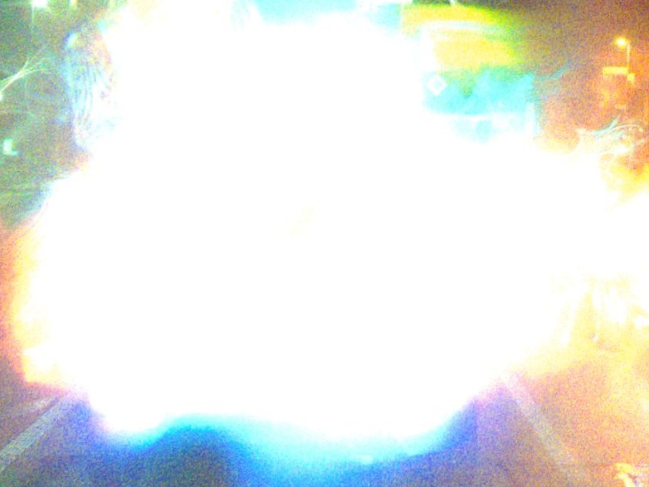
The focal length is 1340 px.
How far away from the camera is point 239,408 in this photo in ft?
18.4

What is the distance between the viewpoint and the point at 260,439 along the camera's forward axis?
18.2 feet

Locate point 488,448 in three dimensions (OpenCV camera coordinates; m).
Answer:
(0.68, 0.81, 5.60)

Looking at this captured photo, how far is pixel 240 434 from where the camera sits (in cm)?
555

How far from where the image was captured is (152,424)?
560 cm

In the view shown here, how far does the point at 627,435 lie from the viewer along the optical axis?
7.50m

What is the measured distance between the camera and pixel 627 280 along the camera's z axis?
9858mm

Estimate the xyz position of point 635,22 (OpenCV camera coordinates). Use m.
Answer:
(11.02, -7.43, 46.71)

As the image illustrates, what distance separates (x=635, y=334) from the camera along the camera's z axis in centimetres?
989

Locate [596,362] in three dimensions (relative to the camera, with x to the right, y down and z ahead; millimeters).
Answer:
(2053, 853, 10128)

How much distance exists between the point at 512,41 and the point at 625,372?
1604 inches

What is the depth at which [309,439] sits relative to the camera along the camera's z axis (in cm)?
553

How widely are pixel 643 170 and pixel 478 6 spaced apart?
40.4 meters

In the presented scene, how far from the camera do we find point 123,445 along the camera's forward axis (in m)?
5.68
